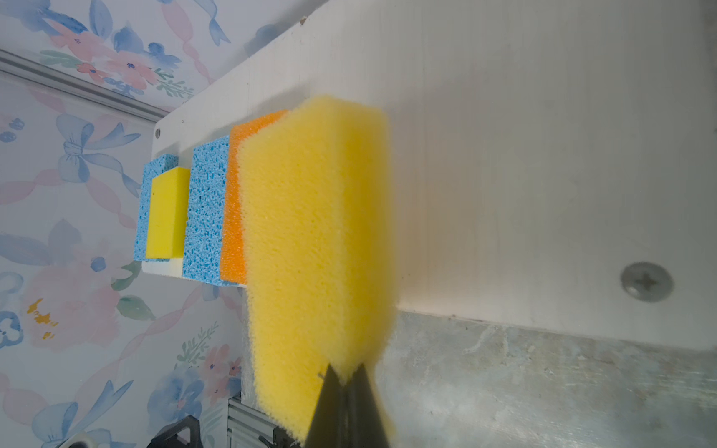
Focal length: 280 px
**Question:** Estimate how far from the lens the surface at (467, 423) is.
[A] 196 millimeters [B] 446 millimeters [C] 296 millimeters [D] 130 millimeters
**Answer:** [B]

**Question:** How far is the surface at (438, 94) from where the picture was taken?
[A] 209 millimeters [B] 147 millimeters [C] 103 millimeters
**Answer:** [B]

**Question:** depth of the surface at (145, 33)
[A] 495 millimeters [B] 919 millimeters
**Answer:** [A]

